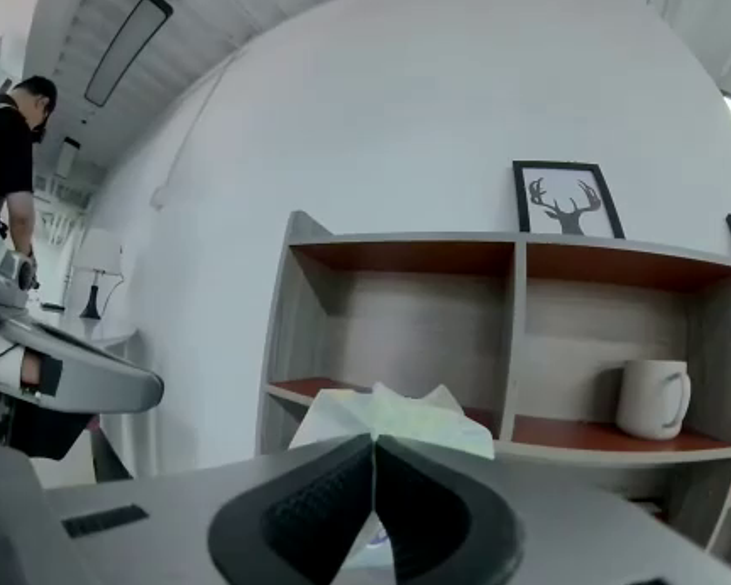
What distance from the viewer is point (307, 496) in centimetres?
6.1

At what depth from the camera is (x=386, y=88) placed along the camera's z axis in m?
0.56

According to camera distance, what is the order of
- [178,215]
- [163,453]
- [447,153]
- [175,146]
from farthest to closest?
1. [175,146]
2. [178,215]
3. [163,453]
4. [447,153]

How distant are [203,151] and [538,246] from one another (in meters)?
1.21

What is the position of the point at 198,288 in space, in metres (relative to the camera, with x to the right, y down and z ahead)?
(-0.484, -0.018, 0.680)

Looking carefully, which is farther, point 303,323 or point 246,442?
point 246,442

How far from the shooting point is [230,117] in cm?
88.5

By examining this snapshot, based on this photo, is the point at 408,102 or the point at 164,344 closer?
the point at 408,102

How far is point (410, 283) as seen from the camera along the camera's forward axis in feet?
1.37

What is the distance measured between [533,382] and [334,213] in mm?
470

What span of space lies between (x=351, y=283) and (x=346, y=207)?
164 millimetres

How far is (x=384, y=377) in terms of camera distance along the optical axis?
1.312 ft

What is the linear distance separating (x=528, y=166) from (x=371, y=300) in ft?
1.17

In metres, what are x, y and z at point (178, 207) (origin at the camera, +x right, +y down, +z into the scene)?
(-0.737, -0.346, 0.880)

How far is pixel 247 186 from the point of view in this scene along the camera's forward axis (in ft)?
2.24

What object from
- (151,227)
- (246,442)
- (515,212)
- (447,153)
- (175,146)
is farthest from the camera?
(175,146)

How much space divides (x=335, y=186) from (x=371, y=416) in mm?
512

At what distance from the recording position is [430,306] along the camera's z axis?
1.296 feet

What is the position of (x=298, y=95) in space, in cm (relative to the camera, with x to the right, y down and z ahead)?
(-21.9, -63.1, 71.0)

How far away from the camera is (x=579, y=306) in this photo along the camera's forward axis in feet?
0.97

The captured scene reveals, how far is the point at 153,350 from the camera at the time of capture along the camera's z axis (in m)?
0.75

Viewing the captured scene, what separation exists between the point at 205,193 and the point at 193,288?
0.34 meters

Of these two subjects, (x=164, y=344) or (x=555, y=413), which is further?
(x=164, y=344)
